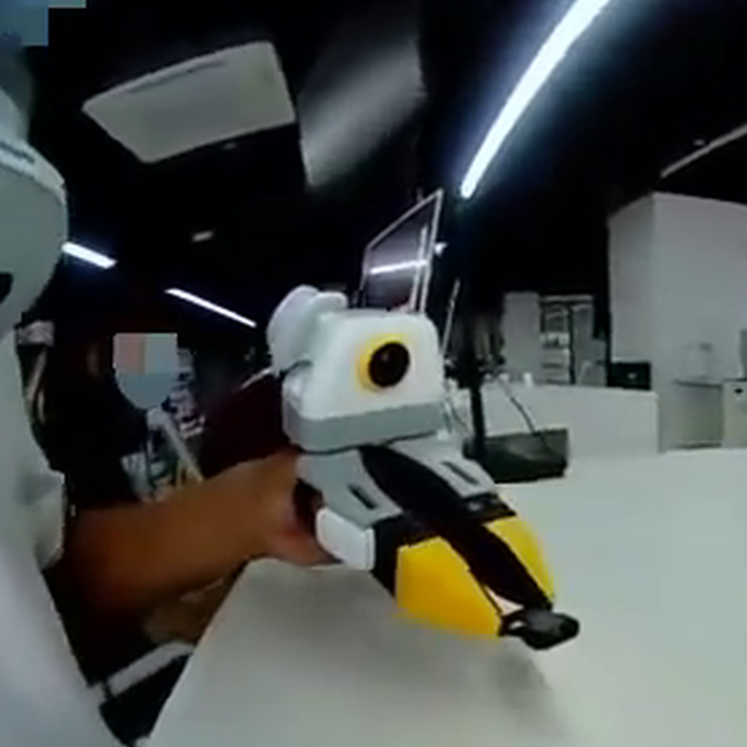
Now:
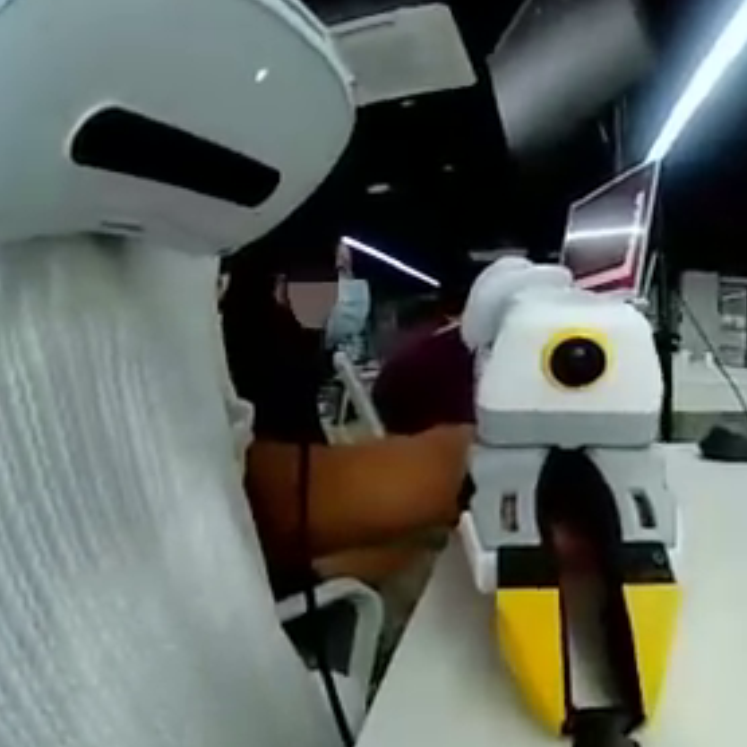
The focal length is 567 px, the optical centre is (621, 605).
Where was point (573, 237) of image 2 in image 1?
[370, 273]
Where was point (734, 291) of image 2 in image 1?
[556, 309]
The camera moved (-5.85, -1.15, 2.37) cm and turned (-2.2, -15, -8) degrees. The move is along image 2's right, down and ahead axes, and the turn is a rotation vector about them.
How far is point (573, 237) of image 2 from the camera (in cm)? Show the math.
Same point in image 1: (370, 273)
Lens distortion: too large to triangulate
Depth ≈ 90.7 cm
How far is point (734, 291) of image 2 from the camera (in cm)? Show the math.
Same point in image 1: (556, 309)
Lens distortion: too large to triangulate
Depth ≈ 559.3 cm
